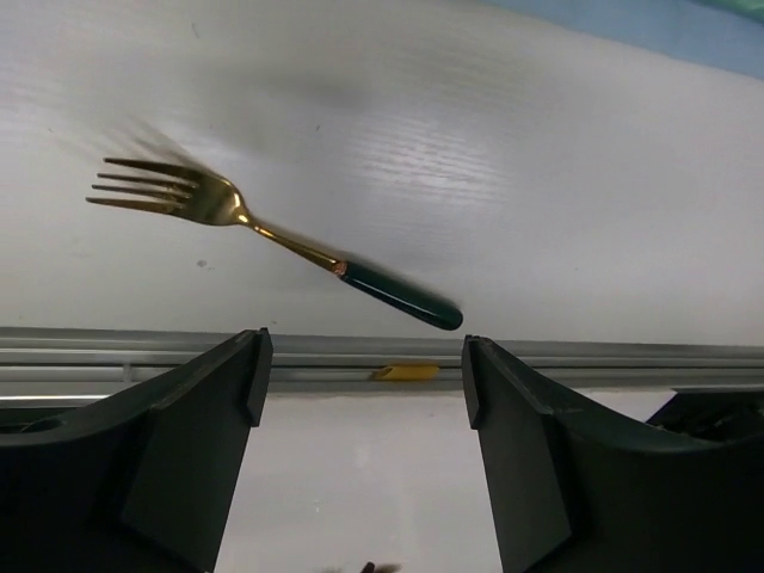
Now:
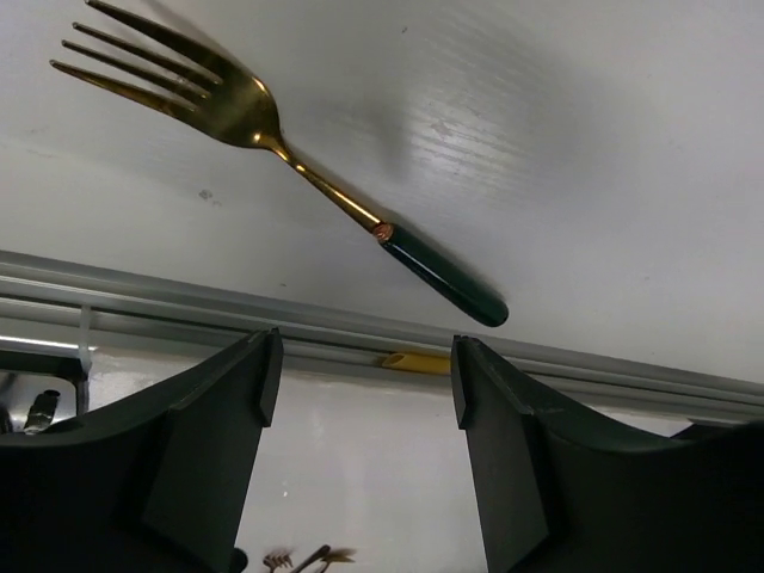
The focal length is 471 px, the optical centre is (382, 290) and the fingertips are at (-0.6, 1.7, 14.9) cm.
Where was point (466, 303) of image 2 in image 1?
[425, 315]
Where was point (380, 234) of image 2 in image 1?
[337, 271]
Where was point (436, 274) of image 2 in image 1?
[392, 295]
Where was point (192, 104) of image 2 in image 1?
[180, 203]
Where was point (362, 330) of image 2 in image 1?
[351, 351]
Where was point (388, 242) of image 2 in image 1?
[345, 276]
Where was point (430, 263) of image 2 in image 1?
[385, 287]
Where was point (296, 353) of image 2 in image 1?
[301, 379]
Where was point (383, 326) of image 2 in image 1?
[368, 345]
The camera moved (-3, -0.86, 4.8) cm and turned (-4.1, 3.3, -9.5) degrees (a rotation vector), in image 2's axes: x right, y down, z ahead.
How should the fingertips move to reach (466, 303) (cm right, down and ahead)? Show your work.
Match in image 1: (425, 315)
Lens distortion: small
Corrected for the turn = (425, 315) rotated by (4.1, -3.3, 9.5) degrees = (396, 286)
Shift in x = 396 - 466 = -70 px
Pixels from centre = 396 - 382 = 14 px
Depth = (focal length * move right - pixels from centre * move ahead) / shift = (471 * (-3) - 14 * 4.8) / (-70) = (-1413 - 67.2) / (-70) = -1480.2 / (-70) = 21.1 cm
Right of the camera = (x - centre x) * depth / focal length = (466 - 382) * 21.1 / 471 = 3.8 cm
Down from the camera = (y - centre y) * depth / focal length = (303 - 290) * 21.1 / 471 = 0.6 cm
From the fingertips = (right, down, depth) - fingertips = (3.8, 0.6, 21.1) - (-0.6, 1.7, 14.9) = (4.4, -1.1, 6.2) cm
If I closed now, would that point be between the fingertips? no
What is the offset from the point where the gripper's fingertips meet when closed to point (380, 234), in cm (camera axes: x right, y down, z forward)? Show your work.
Match in image 1: (337, 271)
Lens distortion: small
Corrected for the turn = (337, 271) rotated by (4.1, -3.3, 9.5) degrees = (316, 227)
Shift in x = 316 - 380 = -64 px
Pixels from centre = 316 - 382 = -66 px
Depth = (focal length * move right - pixels from centre * move ahead) / shift = (471 * (-3) - (-66) * 4.8) / (-64) = (-1413 - (-316.8)) / (-64) = -1096.2 / (-64) = 17.1 cm
Right of the camera = (x - centre x) * depth / focal length = (380 - 382) * 17.1 / 471 = -0.1 cm
Down from the camera = (y - centre y) * depth / focal length = (234 - 290) * 17.1 / 471 = -2.0 cm
From the fingertips = (right, down, depth) - fingertips = (-0.1, -2.0, 17.1) - (-0.6, 1.7, 14.9) = (0.5, -3.7, 2.2) cm
If I closed now, would that point be between the fingertips? no
